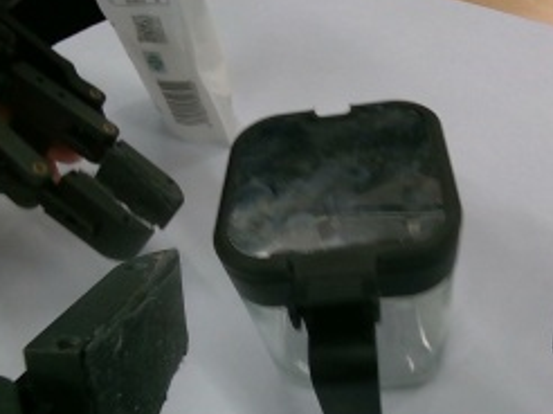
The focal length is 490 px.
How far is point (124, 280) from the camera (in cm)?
8.3
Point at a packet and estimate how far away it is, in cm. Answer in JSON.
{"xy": [156, 7], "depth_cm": 25.5}
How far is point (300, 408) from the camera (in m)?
0.20
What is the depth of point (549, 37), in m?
0.35
